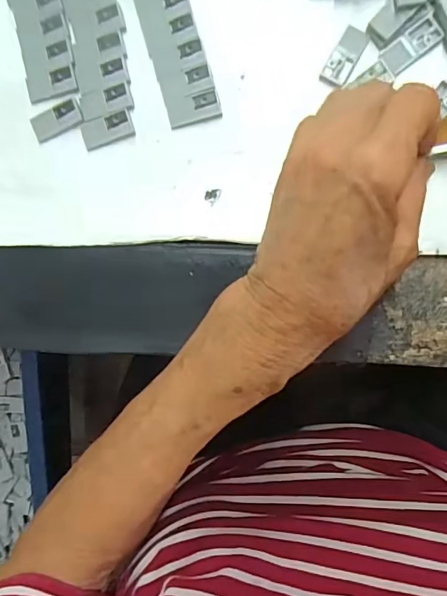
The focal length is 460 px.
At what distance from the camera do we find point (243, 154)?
0.24 m

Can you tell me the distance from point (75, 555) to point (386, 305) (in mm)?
195

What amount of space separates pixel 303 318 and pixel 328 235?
1.34 inches

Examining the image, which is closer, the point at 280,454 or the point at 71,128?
the point at 71,128

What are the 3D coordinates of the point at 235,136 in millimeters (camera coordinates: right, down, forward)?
(6, -84, 240)

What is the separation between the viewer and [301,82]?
235 millimetres

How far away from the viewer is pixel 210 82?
0.24m

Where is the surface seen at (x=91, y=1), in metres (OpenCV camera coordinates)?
(-0.069, -0.154, 0.239)

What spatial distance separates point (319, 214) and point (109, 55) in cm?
15.3

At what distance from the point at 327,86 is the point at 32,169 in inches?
6.35

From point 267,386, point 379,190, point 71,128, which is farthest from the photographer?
point 71,128

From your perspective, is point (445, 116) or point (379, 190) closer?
point (379, 190)

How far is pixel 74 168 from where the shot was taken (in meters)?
0.25

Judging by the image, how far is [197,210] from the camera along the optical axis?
0.24 m

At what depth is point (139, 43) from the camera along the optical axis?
0.24m

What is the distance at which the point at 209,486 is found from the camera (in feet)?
0.90

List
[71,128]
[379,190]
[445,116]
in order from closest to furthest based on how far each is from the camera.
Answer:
[379,190], [445,116], [71,128]

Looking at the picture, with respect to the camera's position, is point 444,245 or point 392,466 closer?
point 444,245

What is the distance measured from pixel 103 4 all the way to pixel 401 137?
0.18 metres

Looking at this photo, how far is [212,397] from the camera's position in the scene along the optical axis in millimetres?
199

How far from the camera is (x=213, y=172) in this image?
0.794 ft

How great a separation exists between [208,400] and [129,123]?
0.492 feet

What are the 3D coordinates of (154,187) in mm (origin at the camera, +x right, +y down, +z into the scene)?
(-36, -58, 242)
